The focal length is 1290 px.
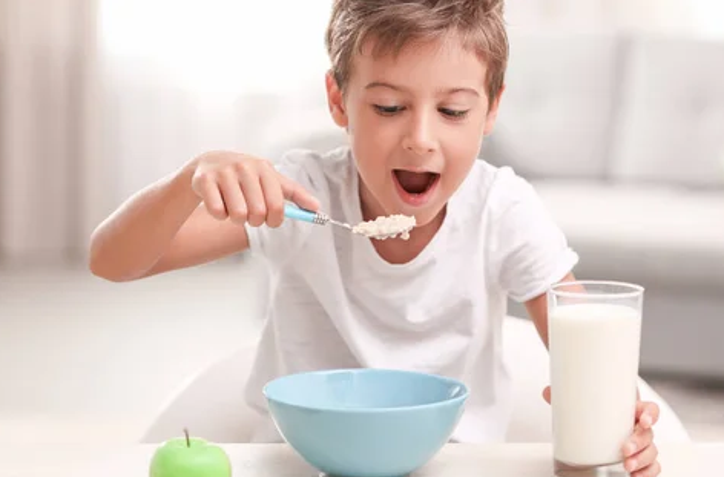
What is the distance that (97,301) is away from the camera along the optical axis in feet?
16.0

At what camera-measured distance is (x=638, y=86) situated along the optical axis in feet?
14.3

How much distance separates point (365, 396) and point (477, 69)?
0.40 m

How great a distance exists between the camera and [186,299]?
4953mm

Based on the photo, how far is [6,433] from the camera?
290 cm

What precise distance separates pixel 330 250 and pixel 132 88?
4.26 meters

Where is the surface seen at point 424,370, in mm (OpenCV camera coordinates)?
(78, 166, 1634)

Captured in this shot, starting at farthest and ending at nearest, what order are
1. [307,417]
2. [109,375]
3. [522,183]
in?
[109,375]
[522,183]
[307,417]

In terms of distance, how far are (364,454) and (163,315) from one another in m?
3.59

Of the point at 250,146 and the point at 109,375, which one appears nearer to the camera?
the point at 109,375

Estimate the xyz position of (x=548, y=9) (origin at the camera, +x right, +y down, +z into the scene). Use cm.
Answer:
(81, -100, 563)

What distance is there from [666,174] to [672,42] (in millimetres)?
481

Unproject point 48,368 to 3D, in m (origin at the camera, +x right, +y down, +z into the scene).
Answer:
(-0.88, 0.37, 3.68)

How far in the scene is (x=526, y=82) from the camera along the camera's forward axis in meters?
4.42

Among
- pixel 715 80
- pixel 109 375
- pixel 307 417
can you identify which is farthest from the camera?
pixel 715 80

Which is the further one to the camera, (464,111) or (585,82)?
(585,82)

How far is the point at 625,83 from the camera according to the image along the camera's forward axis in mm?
4448

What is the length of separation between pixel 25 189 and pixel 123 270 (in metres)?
4.48

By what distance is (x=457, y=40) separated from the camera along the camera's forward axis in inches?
56.9

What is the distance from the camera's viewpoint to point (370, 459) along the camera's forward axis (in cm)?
111

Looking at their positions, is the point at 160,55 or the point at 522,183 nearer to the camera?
the point at 522,183

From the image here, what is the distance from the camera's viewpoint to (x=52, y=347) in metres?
4.01

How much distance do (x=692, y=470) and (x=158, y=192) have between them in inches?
23.8
